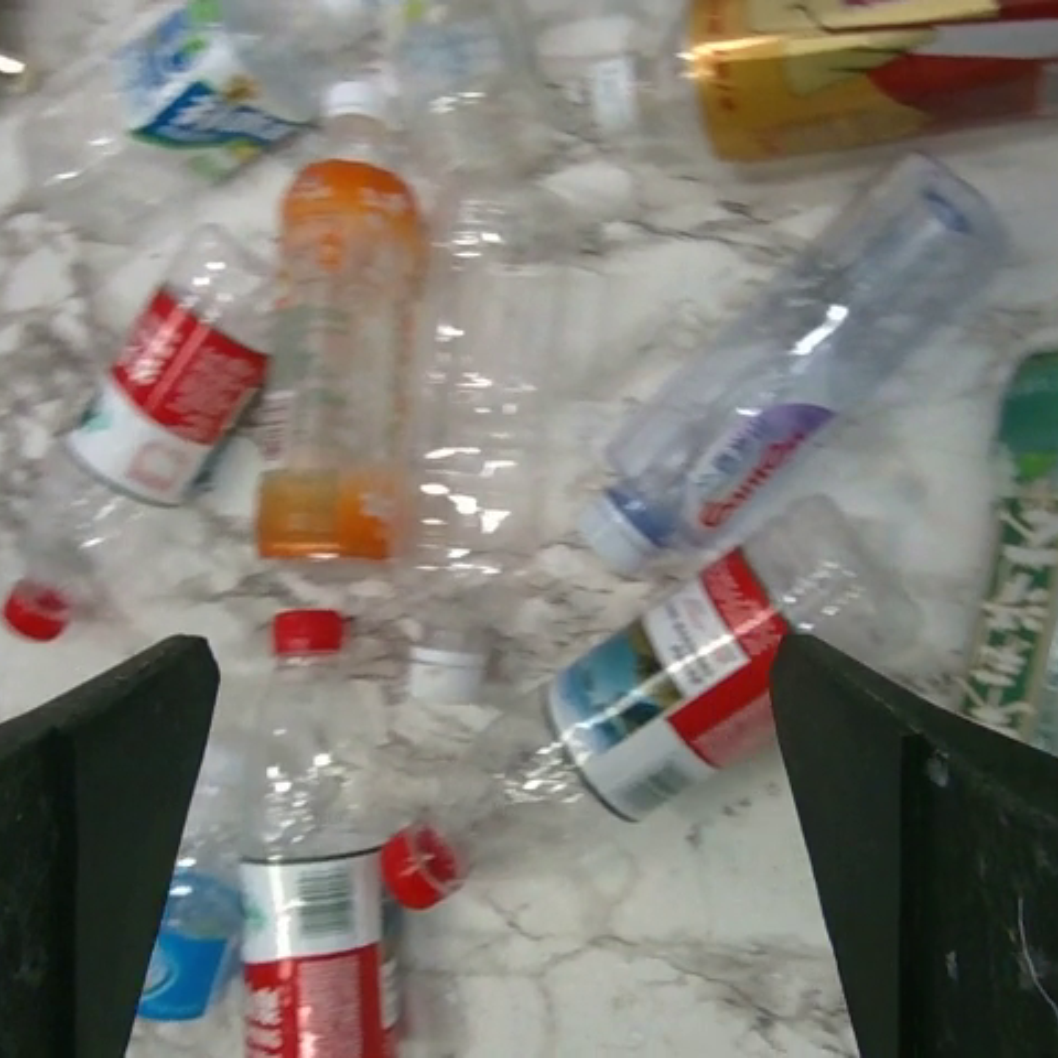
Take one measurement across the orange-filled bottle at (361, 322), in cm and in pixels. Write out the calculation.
True size ≈ 5.7 cm
Edges: (276, 316), (411, 327)
Size in the image = √((411 − 276)² + (327 − 316)²) = 135 px
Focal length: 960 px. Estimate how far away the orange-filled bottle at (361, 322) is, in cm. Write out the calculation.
Distance = focal length × true size ÷ size in the image = 960 × 5.7 ÷ 135 = 40.5 cm
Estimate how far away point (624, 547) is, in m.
0.36
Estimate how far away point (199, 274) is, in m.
0.43
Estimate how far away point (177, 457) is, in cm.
45.5
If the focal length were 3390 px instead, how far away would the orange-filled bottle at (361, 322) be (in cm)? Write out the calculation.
Distance = focal length × true size ÷ size in the image = 3390 × 5.7 ÷ 135 = 143.1 cm
